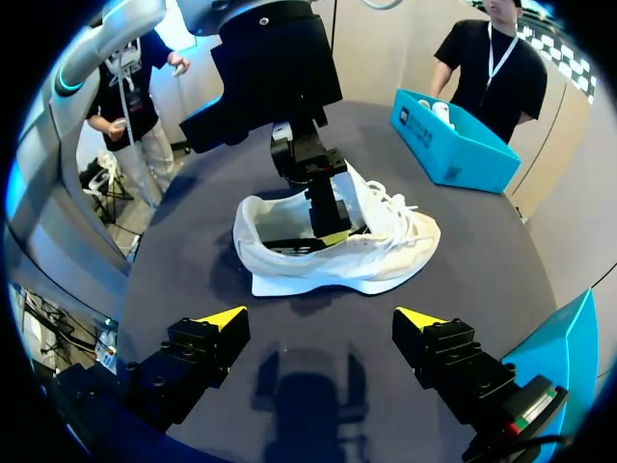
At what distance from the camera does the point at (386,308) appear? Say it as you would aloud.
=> Two hundred fifty-four millimetres.
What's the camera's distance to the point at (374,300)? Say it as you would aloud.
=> Two hundred sixty millimetres.
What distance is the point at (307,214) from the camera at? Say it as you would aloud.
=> Two hundred fifty-one millimetres.
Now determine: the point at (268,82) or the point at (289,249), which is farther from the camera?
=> The point at (289,249).
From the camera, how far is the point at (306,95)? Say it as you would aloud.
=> Ninety-eight millimetres.
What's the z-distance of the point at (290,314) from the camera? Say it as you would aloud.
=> Two hundred forty-four millimetres.
